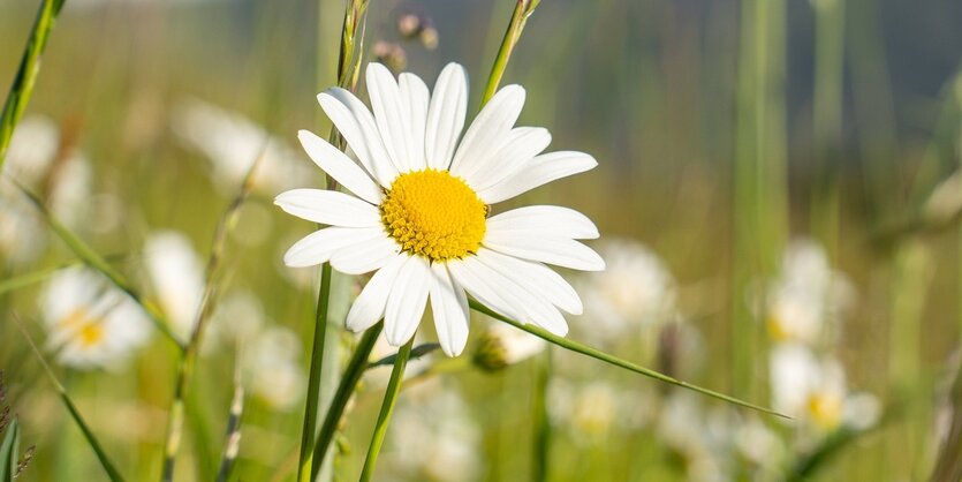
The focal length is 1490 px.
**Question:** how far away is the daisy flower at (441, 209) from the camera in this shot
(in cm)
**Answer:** 19.8 centimeters.

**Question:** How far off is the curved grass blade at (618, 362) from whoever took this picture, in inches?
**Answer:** 7.2 inches.

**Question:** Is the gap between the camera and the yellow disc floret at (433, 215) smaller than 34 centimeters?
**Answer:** Yes.

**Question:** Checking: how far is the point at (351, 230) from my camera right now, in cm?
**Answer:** 19.3 centimeters.

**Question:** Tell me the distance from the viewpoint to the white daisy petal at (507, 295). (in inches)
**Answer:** 7.3 inches.

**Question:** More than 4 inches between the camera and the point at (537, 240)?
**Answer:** Yes.

